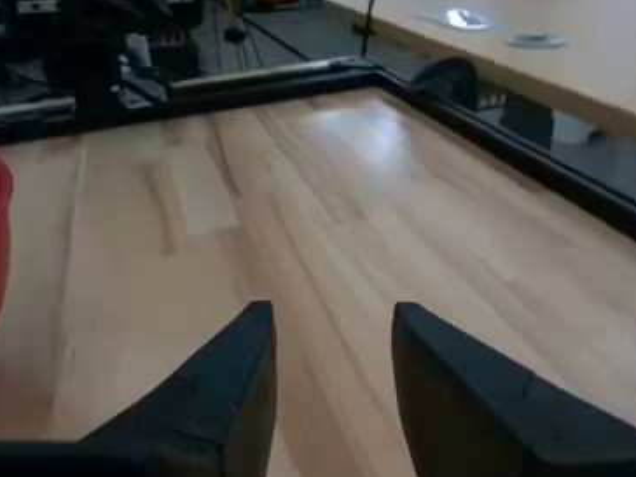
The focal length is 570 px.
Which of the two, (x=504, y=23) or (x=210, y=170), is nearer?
(x=210, y=170)

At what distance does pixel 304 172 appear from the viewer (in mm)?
544

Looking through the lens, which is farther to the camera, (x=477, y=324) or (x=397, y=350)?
(x=477, y=324)

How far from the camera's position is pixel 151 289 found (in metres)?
0.385

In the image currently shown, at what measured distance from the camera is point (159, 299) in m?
0.375

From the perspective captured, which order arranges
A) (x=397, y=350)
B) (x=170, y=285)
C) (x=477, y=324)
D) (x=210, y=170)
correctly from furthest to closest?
(x=210, y=170), (x=170, y=285), (x=477, y=324), (x=397, y=350)

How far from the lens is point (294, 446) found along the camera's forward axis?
0.886 ft

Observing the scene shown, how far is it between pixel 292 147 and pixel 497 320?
0.325m

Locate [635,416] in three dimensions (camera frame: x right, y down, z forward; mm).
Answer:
(149, 84, 279)

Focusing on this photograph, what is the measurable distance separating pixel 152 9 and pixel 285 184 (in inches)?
7.73

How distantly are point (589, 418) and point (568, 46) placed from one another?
0.781 m

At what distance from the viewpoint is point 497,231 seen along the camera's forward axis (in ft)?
1.419

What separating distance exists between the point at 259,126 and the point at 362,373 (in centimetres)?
42.6

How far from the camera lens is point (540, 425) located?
64 millimetres

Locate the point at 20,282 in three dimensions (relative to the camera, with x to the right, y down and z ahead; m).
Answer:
(-0.219, 0.032, 0.398)

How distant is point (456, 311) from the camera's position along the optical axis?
0.353 m

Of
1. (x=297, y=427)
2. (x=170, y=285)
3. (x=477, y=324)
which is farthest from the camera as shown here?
(x=170, y=285)

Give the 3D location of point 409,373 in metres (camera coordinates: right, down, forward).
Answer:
(0.015, 0.022, 0.095)

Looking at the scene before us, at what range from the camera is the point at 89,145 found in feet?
2.100

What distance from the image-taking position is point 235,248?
16.81 inches

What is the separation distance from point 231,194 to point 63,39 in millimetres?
206

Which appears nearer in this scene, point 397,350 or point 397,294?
point 397,350
